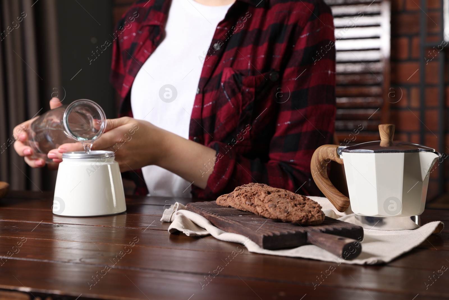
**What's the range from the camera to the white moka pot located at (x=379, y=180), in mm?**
788 mm

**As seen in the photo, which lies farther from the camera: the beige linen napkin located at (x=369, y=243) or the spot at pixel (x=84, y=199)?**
the spot at pixel (x=84, y=199)

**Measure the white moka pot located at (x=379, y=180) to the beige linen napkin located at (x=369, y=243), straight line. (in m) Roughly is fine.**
0.09 m

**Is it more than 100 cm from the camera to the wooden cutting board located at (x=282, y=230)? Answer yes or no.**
no

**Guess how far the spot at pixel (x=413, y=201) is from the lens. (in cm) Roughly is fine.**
79 cm

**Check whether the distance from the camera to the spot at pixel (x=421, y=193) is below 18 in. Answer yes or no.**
no

